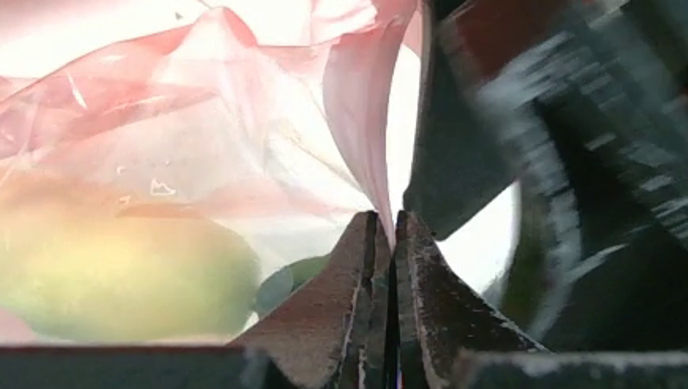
[request] i need the depth for point (192, 146)
In mm, please.
[reply] 355
[request] Looking at this photo, what's the depth of point (211, 302)? In mm, please.
[reply] 340
[request] Tell me the distance between the camera and point (182, 24). In mm, please.
[reply] 394
[request] How much further from the camera does point (193, 51) appear to be than point (383, 302)? In mm, please.
[reply] 269
[request] What's the depth to point (652, 291)? In mm, please.
[reply] 132
